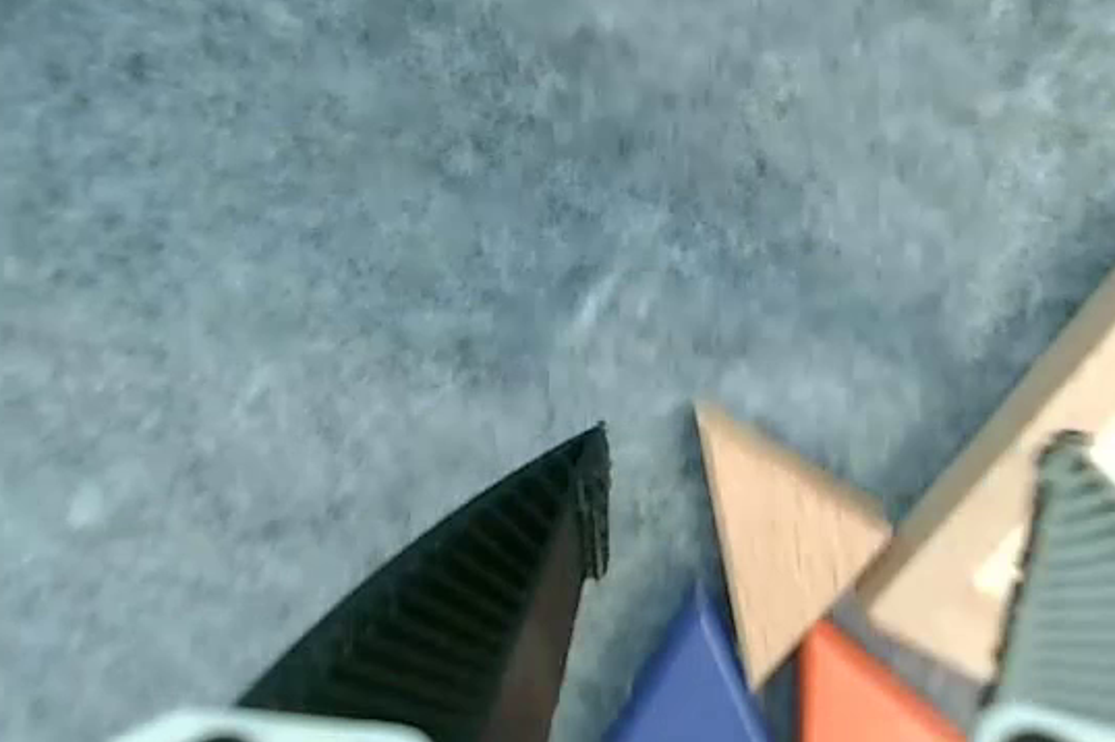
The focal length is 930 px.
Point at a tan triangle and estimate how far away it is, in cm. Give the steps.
Position in the image: (784, 531)
Edges: (720, 547), (883, 517)
Apparent size = sqrt((883 - 720)**2 + (547 - 517)**2) = 166 px
Physical size ~ 2.4 cm
Distance = focal length * physical size / apparent size = 930 * 2.4 / 166 = 13.4 cm
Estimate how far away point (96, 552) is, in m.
0.149
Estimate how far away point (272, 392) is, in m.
0.138
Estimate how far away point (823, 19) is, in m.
0.118
